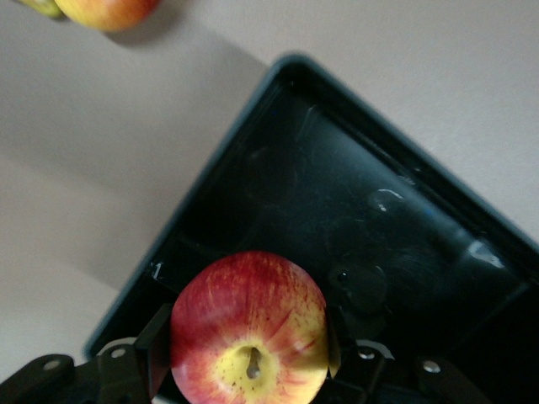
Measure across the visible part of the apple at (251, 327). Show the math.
Actual span ~ 6.5 cm
Edges: (170, 327), (326, 327)
Span in the image = 326 - 170 = 156 px
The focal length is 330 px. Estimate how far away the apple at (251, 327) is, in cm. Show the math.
Depth = focal length * actual span / span in the image = 330 * 6.5 / 156 = 13.8 cm
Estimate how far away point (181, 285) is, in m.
0.32
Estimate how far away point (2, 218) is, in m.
0.30
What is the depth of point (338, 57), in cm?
24.6
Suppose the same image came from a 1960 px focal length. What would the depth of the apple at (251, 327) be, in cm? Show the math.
Depth = focal length * actual span / span in the image = 1960 * 6.5 / 156 = 81.7 cm
